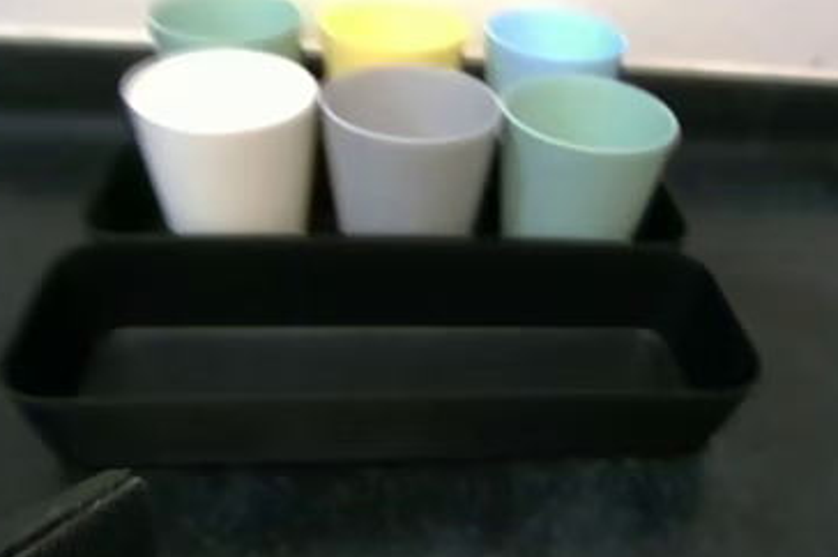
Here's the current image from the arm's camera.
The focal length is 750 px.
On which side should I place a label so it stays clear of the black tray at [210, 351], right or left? right
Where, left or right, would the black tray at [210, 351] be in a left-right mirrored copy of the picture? right
